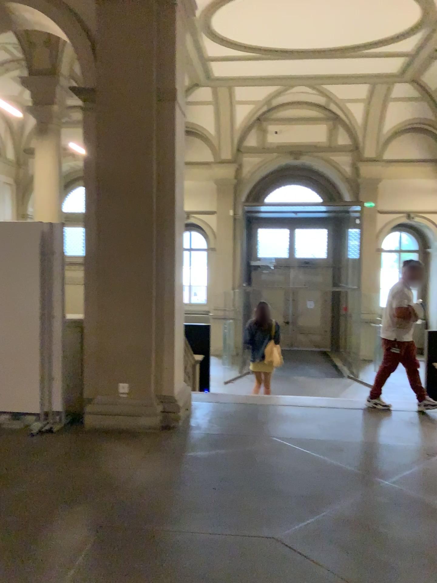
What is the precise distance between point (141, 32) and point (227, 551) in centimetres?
431

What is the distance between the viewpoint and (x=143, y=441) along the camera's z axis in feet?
13.8

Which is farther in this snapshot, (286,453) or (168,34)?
(168,34)

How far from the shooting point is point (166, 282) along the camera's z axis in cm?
468

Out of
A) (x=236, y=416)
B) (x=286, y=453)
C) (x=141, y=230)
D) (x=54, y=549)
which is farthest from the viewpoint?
(x=236, y=416)

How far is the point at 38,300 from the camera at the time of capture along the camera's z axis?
15.0ft

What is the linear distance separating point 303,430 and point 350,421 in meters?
0.57

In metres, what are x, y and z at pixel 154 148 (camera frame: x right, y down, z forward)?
(-0.61, -1.33, 4.55)

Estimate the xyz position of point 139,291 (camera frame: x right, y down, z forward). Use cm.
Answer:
(-76, 2, 458)

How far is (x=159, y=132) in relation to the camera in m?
4.57

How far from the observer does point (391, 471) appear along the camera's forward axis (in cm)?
363

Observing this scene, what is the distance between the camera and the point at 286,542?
8.95 ft

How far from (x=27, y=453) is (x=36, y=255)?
1.76 metres

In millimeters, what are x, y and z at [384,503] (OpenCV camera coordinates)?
(1075, 1388, 3160)

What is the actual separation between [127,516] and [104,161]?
306 cm

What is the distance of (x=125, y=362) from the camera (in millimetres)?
4613

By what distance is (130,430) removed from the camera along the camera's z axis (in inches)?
175

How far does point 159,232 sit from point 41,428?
6.89ft

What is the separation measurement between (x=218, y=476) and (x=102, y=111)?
3348 mm

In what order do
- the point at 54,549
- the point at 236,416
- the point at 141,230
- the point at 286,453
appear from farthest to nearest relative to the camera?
the point at 236,416, the point at 141,230, the point at 286,453, the point at 54,549

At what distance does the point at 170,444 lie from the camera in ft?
13.6

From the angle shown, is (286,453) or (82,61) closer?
(286,453)
